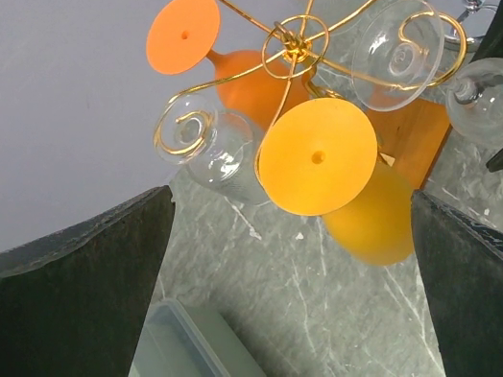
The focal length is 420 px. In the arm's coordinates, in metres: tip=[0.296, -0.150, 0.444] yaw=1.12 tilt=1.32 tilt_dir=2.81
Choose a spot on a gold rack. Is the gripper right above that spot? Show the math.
Gold rack: at (297, 53)
Where the gripper would land: (445, 292)
Offset right in the image ≈ -0.050 m
Offset up in the image ≈ 0.149 m
Image right, in the arm's axes = (cos(yaw), sin(yaw)) = (cos(1.12), sin(1.12)) = (0.436, 0.900)
Image up, in the arm's axes = (-sin(yaw), cos(yaw)) = (-0.900, 0.436)
Move = offset right × image right + offset up × image up = -0.050 × (0.436, 0.900) + 0.149 × (-0.900, 0.436) = (-0.156, 0.020) m
Goal = tip + move = (0.296, -0.150) + (-0.156, 0.020) = (0.140, -0.130) m
Length of the move = √((-0.156)² + 0.020²) = 0.157 m
Lined up (within 0.02 m)? 0.157 ≥ 0.02, so no
